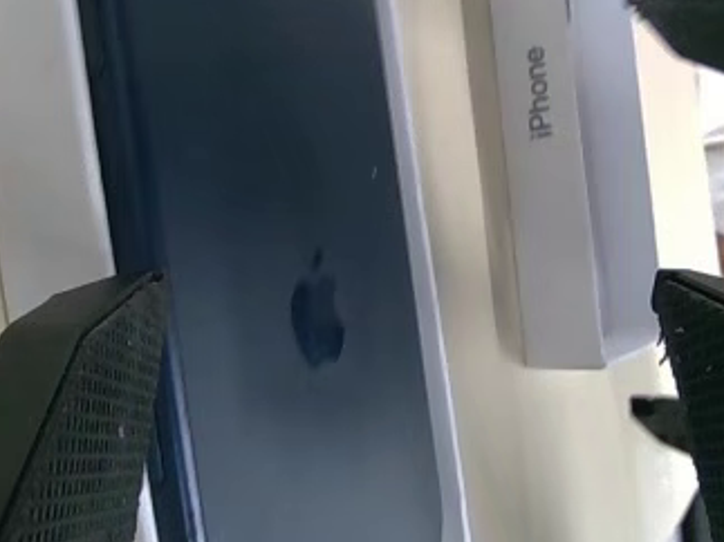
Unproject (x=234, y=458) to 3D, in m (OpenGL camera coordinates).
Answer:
(-0.018, -0.026, -0.124)

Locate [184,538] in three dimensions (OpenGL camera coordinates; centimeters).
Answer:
(-2.3, -3.5, -11.5)

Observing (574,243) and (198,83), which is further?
(574,243)

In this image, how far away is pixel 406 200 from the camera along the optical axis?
183 mm

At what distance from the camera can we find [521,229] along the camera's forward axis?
0.973 feet

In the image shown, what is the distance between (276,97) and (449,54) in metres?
0.133

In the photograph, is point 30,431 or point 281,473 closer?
point 30,431

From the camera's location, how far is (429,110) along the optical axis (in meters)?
0.248

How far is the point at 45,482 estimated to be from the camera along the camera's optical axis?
6.6 centimetres

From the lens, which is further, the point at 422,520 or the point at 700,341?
the point at 422,520

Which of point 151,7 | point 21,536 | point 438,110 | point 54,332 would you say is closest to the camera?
point 21,536

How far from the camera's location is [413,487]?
177 millimetres

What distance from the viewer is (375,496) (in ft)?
0.534

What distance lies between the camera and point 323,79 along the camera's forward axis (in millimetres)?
157

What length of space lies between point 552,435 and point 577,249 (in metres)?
0.069

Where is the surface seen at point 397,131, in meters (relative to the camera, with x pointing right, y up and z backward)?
(0.008, 0.029, -0.181)

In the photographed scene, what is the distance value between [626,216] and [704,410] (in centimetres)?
27.7

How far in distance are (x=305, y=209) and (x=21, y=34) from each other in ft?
0.178

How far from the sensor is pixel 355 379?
0.158 m

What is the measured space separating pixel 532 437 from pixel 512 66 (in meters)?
0.124

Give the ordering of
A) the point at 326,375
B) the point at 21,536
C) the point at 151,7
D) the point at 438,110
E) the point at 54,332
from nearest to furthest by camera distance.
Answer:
the point at 21,536
the point at 54,332
the point at 151,7
the point at 326,375
the point at 438,110

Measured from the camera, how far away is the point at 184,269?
0.386ft
